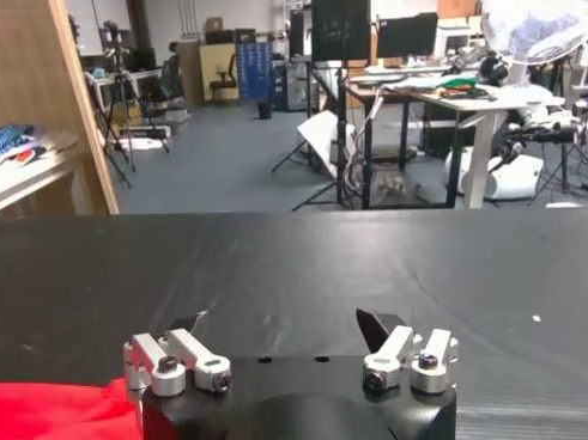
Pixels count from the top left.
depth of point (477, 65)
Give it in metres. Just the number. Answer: 2.69
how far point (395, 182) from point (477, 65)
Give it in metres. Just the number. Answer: 0.91
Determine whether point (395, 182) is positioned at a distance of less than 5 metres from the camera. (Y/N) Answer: Y
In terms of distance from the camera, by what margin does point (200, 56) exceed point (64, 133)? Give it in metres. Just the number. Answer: 5.21
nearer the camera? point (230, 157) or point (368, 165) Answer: point (368, 165)
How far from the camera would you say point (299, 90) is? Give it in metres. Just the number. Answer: 6.11
